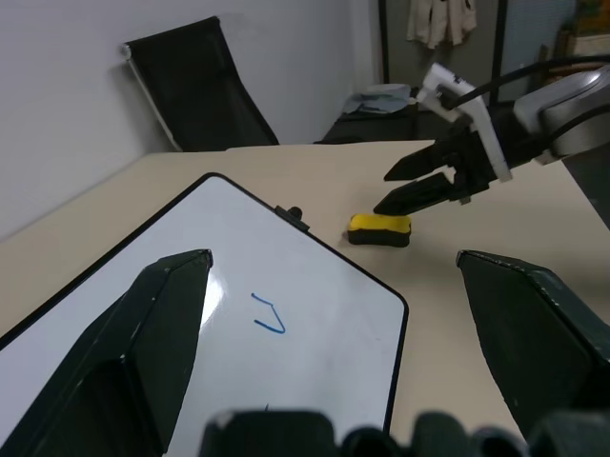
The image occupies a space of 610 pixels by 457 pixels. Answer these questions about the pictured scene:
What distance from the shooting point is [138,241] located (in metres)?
0.240

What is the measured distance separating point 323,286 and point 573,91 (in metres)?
0.248

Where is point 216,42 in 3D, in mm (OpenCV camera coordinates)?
(-255, -552, 1088)

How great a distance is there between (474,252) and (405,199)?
0.983 ft

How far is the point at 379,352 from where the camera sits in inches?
10.62

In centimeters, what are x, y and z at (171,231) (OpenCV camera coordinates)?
(-9.0, 0.1, 25.5)

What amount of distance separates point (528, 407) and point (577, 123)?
296 millimetres

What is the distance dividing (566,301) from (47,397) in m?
0.088

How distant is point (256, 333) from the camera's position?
0.234 metres

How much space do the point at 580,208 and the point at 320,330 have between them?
0.393 m

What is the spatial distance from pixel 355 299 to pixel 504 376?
0.214m

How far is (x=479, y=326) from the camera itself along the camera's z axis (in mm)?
93

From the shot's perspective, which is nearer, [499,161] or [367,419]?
[367,419]

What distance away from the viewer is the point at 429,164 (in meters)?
0.364

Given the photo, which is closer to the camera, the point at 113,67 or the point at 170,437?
the point at 170,437

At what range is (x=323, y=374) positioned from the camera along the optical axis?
0.237 meters

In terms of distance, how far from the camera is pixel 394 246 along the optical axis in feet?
1.412

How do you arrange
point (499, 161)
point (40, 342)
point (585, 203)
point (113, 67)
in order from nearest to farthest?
point (40, 342)
point (499, 161)
point (585, 203)
point (113, 67)

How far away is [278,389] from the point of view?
0.217 m

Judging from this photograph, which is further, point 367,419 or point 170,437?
point 367,419

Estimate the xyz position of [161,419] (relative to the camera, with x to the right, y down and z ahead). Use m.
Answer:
(-0.026, 0.035, 0.068)

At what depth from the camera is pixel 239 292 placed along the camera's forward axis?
0.247 metres

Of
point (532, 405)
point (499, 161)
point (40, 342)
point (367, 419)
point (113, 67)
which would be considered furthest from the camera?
point (113, 67)
